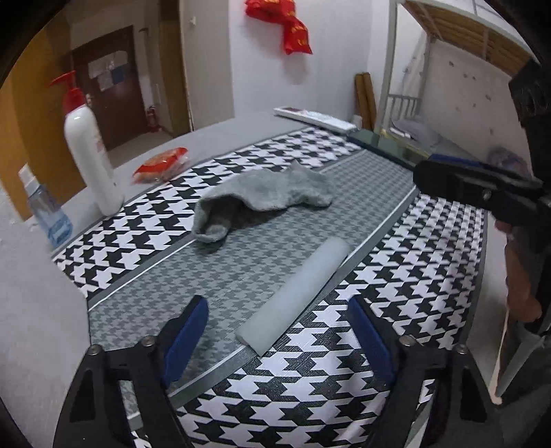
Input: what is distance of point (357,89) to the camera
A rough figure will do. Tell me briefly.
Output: Point (357,89) is at a depth of 163cm.
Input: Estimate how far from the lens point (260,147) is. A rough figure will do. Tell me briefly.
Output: The camera is separated from point (260,147) by 31cm.
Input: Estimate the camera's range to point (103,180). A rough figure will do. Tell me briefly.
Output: The camera depth at point (103,180) is 18cm.
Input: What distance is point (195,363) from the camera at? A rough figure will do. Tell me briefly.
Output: Looking through the camera, point (195,363) is about 11cm away.
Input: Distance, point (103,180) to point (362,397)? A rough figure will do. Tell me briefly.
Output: The straight-line distance between point (103,180) and point (362,397) is 32cm.
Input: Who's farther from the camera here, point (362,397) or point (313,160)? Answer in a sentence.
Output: As for point (362,397) and point (313,160), the farther away is point (313,160).
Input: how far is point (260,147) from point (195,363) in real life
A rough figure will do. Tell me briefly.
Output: The distance of point (195,363) from point (260,147) is about 30cm.
